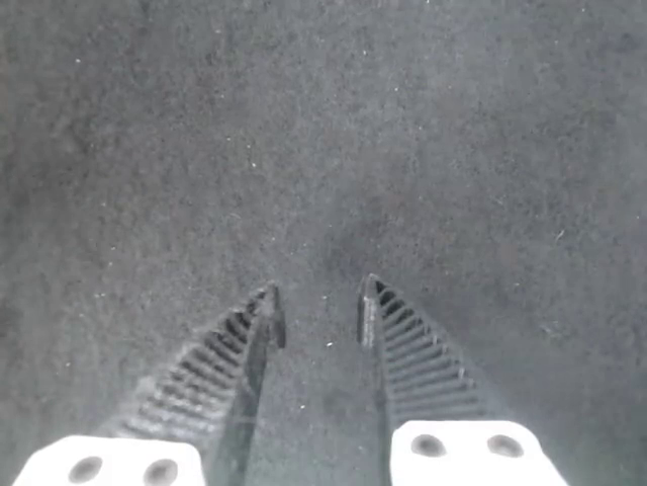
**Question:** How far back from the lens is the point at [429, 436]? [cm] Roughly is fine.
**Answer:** Roughly 8 centimetres.

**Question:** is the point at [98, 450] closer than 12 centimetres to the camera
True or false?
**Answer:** True.

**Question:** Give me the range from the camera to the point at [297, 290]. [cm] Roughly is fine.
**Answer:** Roughly 15 centimetres.

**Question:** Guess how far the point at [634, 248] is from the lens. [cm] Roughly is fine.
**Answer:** Roughly 14 centimetres.

